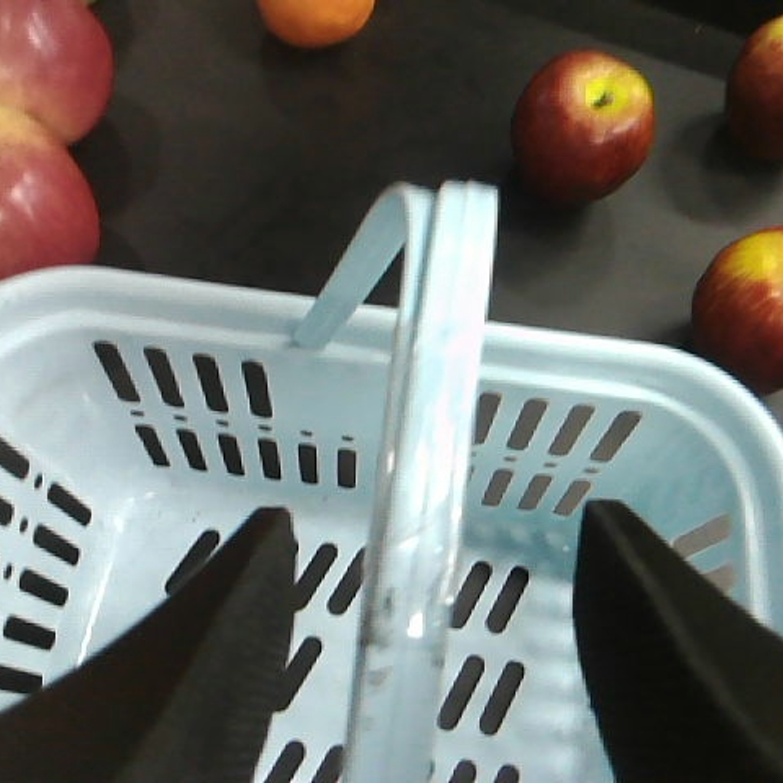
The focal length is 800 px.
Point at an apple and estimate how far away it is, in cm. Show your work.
Pixel: (583, 115)
Edge pixels: (582, 49), (582, 203)
Apparent size = 203 - 49 = 154 px
Actual size: about 8.1 cm
Depth = focal length * actual size / apparent size = 800 * 8.1 / 154 = 42.1 cm
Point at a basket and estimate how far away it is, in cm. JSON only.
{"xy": [123, 411], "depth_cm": 31.7}
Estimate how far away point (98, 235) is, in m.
0.404
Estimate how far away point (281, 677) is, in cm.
11.0
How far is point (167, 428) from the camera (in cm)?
33.1
